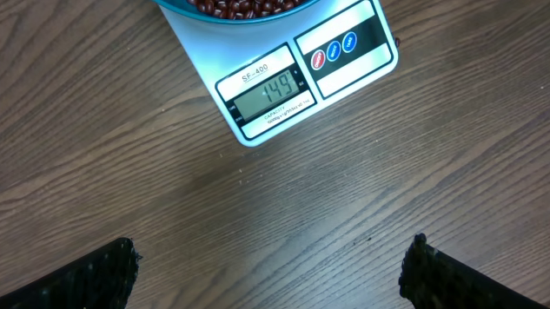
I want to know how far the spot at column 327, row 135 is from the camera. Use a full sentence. The camera's distance to the spot at column 327, row 135 comes out to 26.0 centimeters.
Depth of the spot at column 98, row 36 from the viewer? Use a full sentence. Measured from the camera, the spot at column 98, row 36 is 24.0 centimeters away.
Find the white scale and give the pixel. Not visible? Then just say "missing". column 343, row 68
